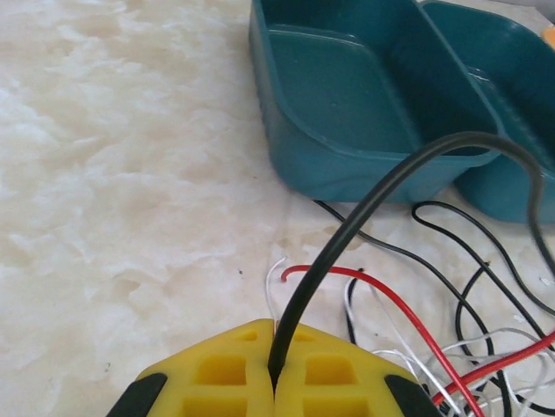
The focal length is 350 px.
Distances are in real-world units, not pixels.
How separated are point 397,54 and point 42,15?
321 millimetres

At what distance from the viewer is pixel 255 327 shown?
0.08 meters

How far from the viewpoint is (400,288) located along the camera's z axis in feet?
0.74

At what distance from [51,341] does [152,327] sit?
0.04 metres

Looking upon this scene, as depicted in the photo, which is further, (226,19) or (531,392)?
(226,19)

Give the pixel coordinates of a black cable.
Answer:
(366,204)

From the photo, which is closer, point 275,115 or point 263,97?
point 275,115

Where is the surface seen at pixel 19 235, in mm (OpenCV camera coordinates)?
(-138, 14, 181)

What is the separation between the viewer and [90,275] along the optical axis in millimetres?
180

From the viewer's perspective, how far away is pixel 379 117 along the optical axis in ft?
1.04

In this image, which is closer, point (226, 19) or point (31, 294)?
point (31, 294)

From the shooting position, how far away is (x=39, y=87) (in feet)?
0.79

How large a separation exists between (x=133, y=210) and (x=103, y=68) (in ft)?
0.45

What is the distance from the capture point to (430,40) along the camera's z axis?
301mm

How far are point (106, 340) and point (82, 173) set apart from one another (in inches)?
4.15

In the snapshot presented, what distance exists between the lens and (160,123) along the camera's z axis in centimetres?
25.2

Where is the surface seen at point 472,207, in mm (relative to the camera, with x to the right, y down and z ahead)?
(163, -1, 290)

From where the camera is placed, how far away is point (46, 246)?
0.18 metres
